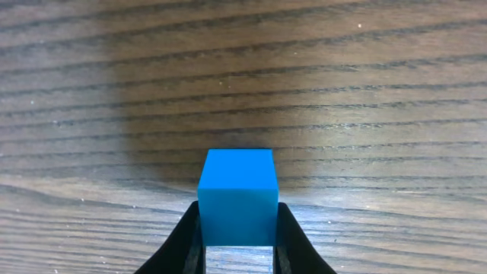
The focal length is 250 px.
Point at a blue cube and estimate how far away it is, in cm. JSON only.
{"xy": [237, 187], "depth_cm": 8.1}
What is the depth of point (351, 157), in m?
0.104
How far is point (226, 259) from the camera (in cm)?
13.1
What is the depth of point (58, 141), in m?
0.108
